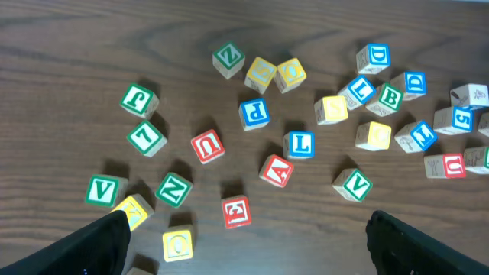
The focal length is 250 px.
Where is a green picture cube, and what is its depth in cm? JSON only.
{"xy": [176, 187], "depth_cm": 27.4}
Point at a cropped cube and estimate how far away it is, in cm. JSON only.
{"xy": [140, 101], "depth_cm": 28.4}
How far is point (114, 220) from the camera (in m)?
0.09
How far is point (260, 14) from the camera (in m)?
0.35
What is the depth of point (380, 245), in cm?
8.7
